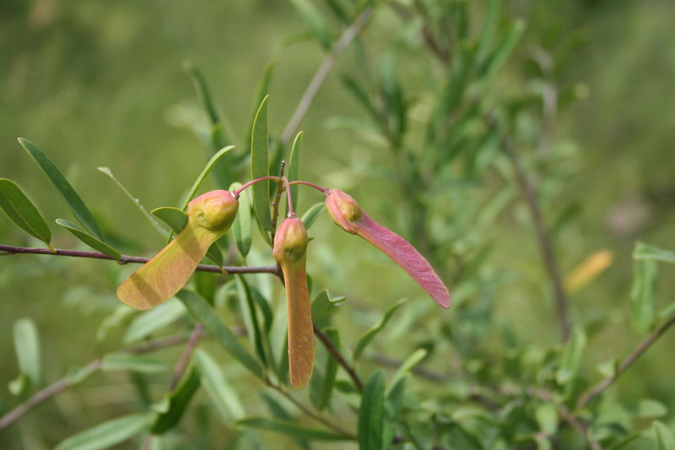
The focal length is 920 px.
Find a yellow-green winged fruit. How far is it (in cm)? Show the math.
Pixel: (296, 298)
Endpoints: (289, 219), (303, 386)
Apparent size = √((303 - 289)² + (386 - 219)²) = 168 px
Actual size ≈ 4.1 cm
Depth = focal length × actual size / apparent size = 920 × 4.1 / 168 = 22.5 cm
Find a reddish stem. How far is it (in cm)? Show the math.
Pixel: (254, 182)
Endpoints: (232, 192), (278, 176)
Apparent size = √((278 - 232)² + (192 - 176)²) = 49 px
Actual size ≈ 1.2 cm
Depth = focal length × actual size / apparent size = 920 × 1.2 / 49 = 22.5 cm
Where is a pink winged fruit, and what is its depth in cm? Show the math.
Pixel: (386, 243)
Endpoints: (326, 192), (450, 301)
Apparent size = √((450 - 326)² + (301 - 192)²) = 165 px
Actual size ≈ 4.2 cm
Depth = focal length × actual size / apparent size = 920 × 4.2 / 165 = 23.4 cm
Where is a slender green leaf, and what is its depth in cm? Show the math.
Pixel: (261, 170)
Endpoints: (262, 100), (269, 243)
Apparent size = √((269 - 262)² + (243 - 100)²) = 143 px
Actual size ≈ 3.8 cm
Depth = focal length × actual size / apparent size = 920 × 3.8 / 143 = 24.4 cm
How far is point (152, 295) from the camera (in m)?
0.225
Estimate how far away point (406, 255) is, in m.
0.229
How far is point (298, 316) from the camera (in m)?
0.225
